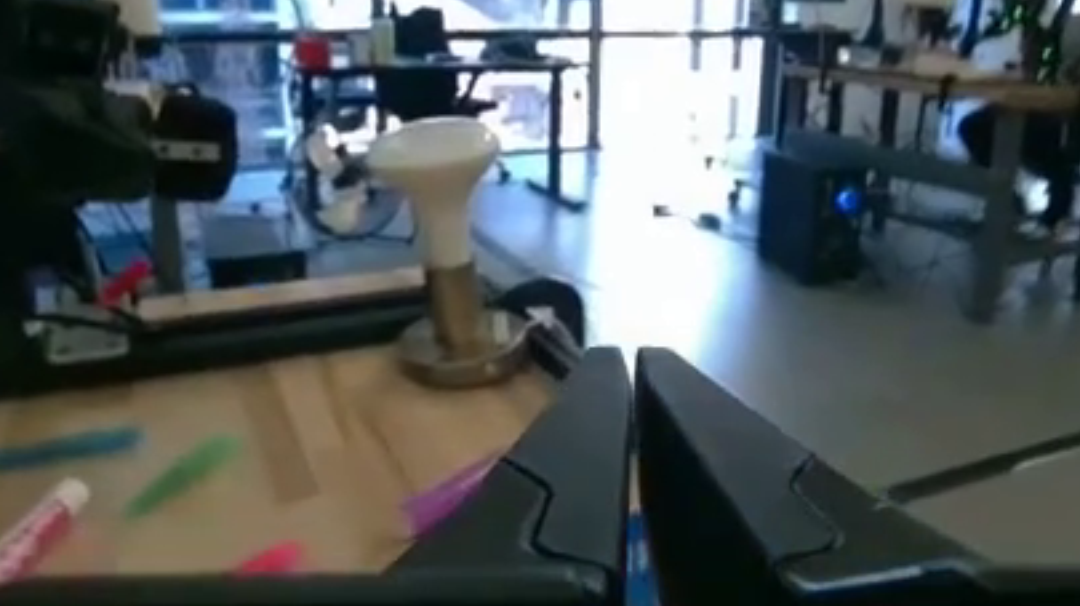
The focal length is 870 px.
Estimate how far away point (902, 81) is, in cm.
313.9
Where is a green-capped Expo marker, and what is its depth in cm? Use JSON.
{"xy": [214, 449], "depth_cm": 51.6}
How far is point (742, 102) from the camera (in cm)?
503.1
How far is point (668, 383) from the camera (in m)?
0.09
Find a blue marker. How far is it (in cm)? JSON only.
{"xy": [97, 441], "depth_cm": 52.9}
